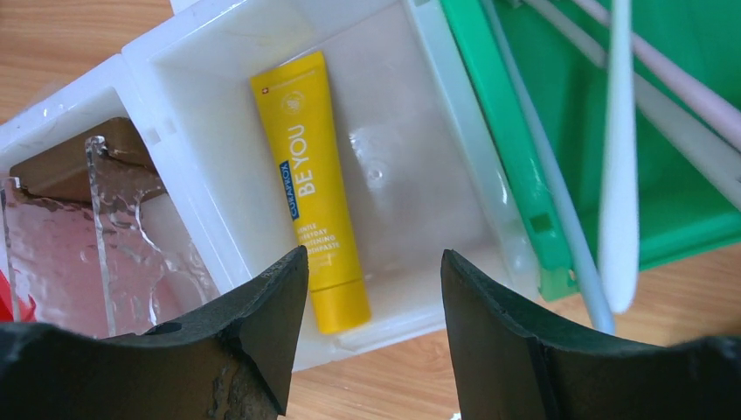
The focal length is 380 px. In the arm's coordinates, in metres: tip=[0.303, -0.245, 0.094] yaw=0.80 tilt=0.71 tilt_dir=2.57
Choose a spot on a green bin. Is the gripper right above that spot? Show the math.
Green bin: at (690, 210)
Where the gripper would land: (396, 217)
Gap right in the picture ≈ 0.133 m
Gap up in the picture ≈ 0.018 m
Picture right, in the arm's axes = (cos(yaw), sin(yaw)) = (cos(0.80), sin(0.80)) = (0.697, 0.717)
Picture up, in the arm's axes = (-sin(yaw), cos(yaw)) = (-0.717, 0.697)
Move = gap right × picture right + gap up × picture up = 0.133 × (0.697, 0.717) + 0.018 × (-0.717, 0.697) = (0.080, 0.108) m
Target = tip + move = (0.303, -0.245) + (0.080, 0.108) = (0.383, -0.137) m
Distance to move = √(0.080² + 0.108²) = 0.134 m
Lined up (within 0.02 m)? 0.134 ≥ 0.02, so no
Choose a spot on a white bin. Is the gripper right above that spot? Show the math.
White bin: at (218, 52)
Where the gripper would land: (396, 217)
Gap right in the picture ≈ -0.072 m
Gap up in the picture ≈ 0.082 m
Picture right, in the arm's axes = (cos(yaw), sin(yaw)) = (cos(0.80), sin(0.80)) = (0.697, 0.717)
Picture up, in the arm's axes = (-sin(yaw), cos(yaw)) = (-0.717, 0.697)
Move = gap right × picture right + gap up × picture up = -0.072 × (0.697, 0.717) + 0.082 × (-0.717, 0.697) = (-0.109, 0.006) m
Target = tip + move = (0.303, -0.245) + (-0.109, 0.006) = (0.194, -0.239) m
Distance to move = √((-0.109)² + 0.006²) = 0.109 m
Lined up (within 0.02 m)? 0.109 ≥ 0.02, so no
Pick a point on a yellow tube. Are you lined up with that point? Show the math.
Yellow tube: at (310, 188)
Where the gripper would land: (396, 217)
Gap right in the picture ≈ -0.040 m
Gap up in the picture ≈ 0.021 m
Picture right, in the arm's axes = (cos(yaw), sin(yaw)) = (cos(0.80), sin(0.80)) = (0.697, 0.717)
Picture up, in the arm's axes = (-sin(yaw), cos(yaw)) = (-0.717, 0.697)
Move = gap right × picture right + gap up × picture up = -0.040 × (0.697, 0.717) + 0.021 × (-0.717, 0.697) = (-0.043, -0.014) m
Target = tip + move = (0.303, -0.245) + (-0.043, -0.014) = (0.260, -0.259) m
Distance to move = √((-0.043)² + (-0.014)²) = 0.045 m
Lined up (within 0.02 m)? 0.045 ≥ 0.02, so no
